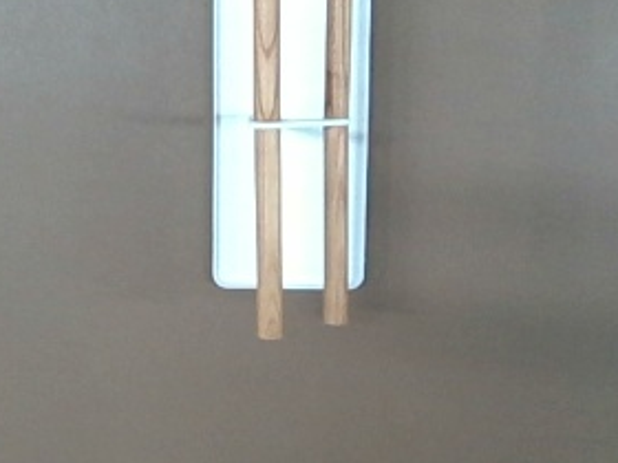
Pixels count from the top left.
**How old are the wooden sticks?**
Can't tell from the photo.

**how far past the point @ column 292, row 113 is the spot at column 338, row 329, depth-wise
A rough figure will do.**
4 inches

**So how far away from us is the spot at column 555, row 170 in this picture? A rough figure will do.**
24 inches

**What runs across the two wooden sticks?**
A thin white strip.

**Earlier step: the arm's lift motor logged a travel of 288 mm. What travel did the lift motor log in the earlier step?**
The lift motor logged a travel of 288 mm.

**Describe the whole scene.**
Two light brown wooden sticks run side by side down from the top of the photo, in front of a pale panel with rounded lower corners. A thin white strip crosses them, and their ends extend past the panel's lower edge. The background is a plain brownish-grey surface.

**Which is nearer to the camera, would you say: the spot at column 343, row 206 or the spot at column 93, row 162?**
the spot at column 343, row 206

